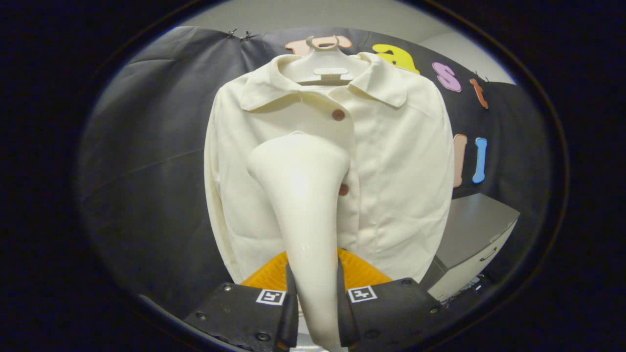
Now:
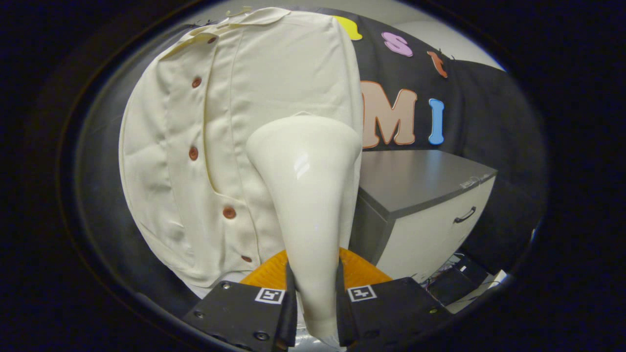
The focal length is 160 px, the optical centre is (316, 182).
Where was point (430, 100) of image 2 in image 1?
[477, 140]
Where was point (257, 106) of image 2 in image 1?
[401, 217]
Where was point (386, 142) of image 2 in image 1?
hidden
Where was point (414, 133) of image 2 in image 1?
[462, 175]
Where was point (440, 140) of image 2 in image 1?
[481, 177]
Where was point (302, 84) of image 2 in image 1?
[429, 198]
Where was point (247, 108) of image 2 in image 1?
[393, 218]
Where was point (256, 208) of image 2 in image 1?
hidden
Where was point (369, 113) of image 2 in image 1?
hidden
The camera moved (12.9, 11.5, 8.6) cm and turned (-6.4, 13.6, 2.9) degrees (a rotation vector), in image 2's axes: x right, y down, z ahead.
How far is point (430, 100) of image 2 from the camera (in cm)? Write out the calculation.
In image 1: (477, 140)
Lens distortion: too large to triangulate
Estimated depth ≈ 55.8 cm
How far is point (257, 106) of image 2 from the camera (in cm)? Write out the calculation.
In image 1: (401, 217)
Lens distortion: too large to triangulate
Estimated depth ≈ 13.8 cm
